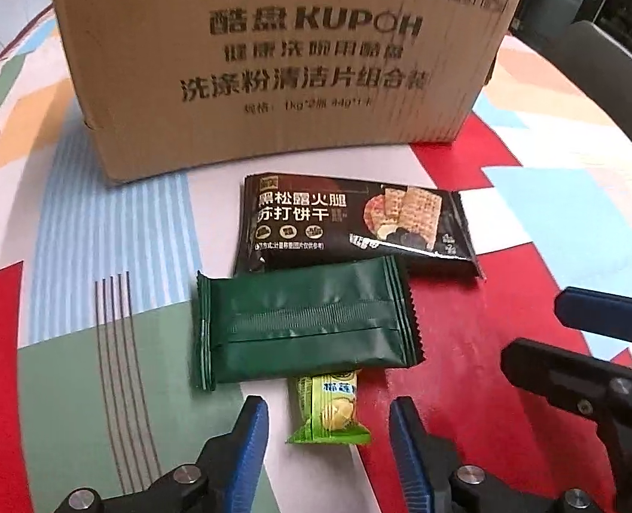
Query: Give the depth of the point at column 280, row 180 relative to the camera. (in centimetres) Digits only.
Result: 18.6
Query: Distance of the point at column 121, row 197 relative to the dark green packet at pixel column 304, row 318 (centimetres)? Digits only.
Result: 13.4
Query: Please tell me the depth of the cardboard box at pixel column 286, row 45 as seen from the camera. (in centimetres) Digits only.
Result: 15.4
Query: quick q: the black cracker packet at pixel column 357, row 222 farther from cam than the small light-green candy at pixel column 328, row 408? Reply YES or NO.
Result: YES
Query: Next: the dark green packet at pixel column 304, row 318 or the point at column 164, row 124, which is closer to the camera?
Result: dark green packet at pixel column 304, row 318
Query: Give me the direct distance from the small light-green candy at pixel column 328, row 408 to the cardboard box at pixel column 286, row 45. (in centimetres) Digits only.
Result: 16.1
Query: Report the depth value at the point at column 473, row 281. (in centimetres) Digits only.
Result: 18.2
